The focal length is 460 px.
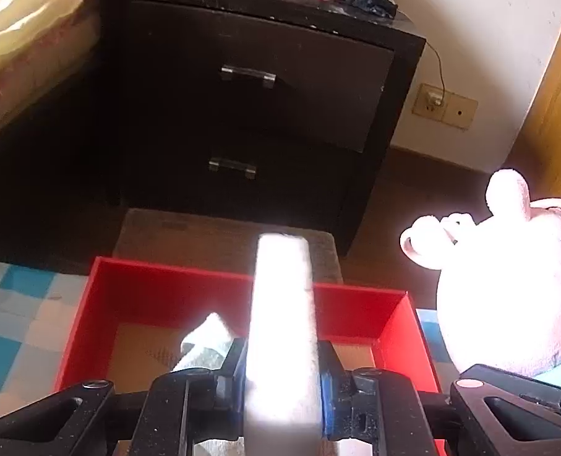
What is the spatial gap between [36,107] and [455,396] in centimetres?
67.2

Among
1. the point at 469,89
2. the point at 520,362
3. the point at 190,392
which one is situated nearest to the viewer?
the point at 190,392

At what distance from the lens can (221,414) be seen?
3.79 inches

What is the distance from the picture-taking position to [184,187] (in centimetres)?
89.5

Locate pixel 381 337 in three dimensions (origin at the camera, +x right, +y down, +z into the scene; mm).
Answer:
(100, 108, 443)

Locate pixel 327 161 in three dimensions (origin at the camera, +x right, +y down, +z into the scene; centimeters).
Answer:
(8.5, -12.1, 83.7)

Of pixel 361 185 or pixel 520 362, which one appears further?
pixel 361 185

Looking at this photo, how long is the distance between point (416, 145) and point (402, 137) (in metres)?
0.05

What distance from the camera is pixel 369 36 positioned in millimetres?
699

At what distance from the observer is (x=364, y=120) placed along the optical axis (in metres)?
0.78

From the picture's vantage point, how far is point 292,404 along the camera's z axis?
103mm

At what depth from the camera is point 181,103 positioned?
0.79m

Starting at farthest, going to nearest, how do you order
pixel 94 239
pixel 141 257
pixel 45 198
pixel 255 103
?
pixel 94 239 > pixel 255 103 > pixel 45 198 > pixel 141 257

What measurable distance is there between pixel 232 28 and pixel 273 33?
0.221 ft

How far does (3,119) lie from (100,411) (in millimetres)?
562

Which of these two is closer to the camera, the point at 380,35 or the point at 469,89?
the point at 380,35

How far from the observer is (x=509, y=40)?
3.368 ft

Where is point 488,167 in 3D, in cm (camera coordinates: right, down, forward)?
(60.1, -17.8, 124.2)

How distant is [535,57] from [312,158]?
2.386 feet

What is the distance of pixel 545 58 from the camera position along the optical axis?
103.2 centimetres

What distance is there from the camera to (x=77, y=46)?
665 millimetres

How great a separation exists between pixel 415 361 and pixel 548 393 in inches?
10.28

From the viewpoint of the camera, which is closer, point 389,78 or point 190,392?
point 190,392
